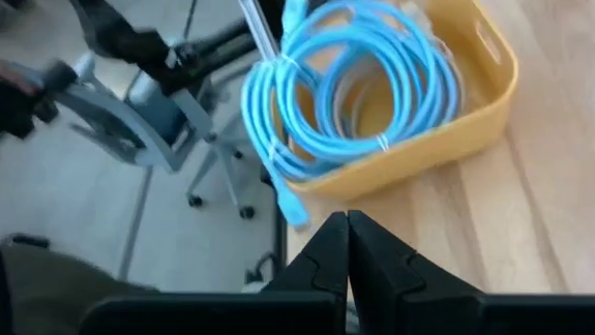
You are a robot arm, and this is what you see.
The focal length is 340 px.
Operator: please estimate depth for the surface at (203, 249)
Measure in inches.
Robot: 61.9 in
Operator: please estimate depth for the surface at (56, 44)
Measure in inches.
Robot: 144.4 in
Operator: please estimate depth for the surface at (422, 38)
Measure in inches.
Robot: 11.0 in
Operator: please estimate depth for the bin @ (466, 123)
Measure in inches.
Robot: 9.3 in
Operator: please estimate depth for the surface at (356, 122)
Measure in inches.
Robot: 14.1 in
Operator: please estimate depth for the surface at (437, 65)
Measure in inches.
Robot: 10.7 in
